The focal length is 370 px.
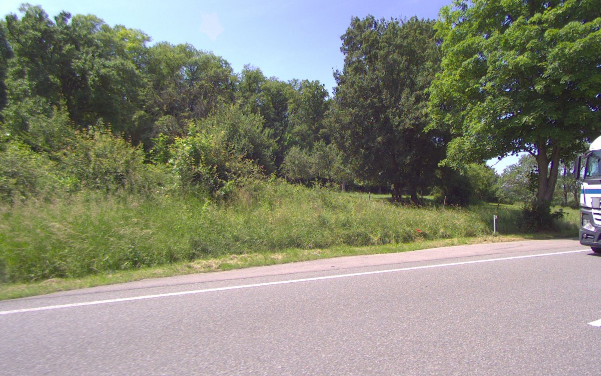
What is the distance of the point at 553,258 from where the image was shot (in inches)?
379

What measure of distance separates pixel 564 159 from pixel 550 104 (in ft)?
23.6

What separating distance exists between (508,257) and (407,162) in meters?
20.8

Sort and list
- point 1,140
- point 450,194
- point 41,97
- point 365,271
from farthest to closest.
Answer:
point 450,194 > point 41,97 > point 1,140 > point 365,271

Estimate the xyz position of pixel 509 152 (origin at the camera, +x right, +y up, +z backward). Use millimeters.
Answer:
(12293, 2003, -21687)

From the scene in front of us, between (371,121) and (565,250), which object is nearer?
(565,250)

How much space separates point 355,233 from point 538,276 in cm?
782

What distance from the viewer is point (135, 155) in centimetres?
1296

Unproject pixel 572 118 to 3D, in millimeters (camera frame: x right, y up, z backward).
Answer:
(11816, 2873, -16029)

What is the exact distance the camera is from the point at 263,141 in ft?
108

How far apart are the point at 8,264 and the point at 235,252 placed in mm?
4812

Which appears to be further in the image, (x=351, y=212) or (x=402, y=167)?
(x=402, y=167)

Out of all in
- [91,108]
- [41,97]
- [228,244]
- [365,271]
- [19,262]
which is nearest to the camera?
[365,271]

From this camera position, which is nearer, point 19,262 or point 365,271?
point 365,271

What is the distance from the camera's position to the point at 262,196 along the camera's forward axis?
597 inches

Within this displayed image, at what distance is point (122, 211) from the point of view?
10.4m

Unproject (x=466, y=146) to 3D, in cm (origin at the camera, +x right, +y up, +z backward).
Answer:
(832, 197, -1847)

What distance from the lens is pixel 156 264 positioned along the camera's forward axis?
8216mm

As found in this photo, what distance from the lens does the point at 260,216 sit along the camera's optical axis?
42.7 ft

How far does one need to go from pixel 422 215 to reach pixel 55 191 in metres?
16.0

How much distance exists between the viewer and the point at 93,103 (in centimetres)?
3025

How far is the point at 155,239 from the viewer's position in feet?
32.4

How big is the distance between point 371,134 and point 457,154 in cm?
832
